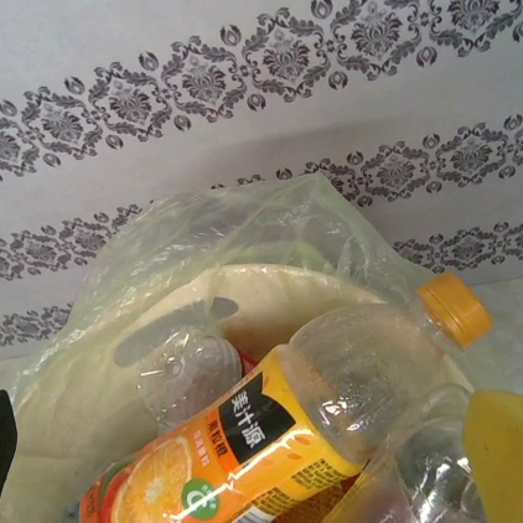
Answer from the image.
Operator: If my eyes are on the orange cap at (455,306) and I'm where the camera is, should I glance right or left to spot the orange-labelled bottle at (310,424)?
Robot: left
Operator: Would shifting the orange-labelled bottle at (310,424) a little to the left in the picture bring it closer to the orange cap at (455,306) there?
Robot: no
